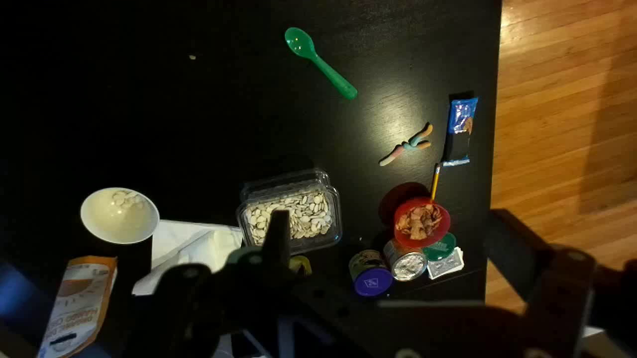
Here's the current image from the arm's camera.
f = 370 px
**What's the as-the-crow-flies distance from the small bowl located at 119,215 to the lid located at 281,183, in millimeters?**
286 mm

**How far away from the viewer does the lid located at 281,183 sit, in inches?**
26.8 in

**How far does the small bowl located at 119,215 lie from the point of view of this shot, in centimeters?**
63.3 cm

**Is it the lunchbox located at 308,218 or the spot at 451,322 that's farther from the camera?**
the lunchbox located at 308,218

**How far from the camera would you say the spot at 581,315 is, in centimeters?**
8.4 cm

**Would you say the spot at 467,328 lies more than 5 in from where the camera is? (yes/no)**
no

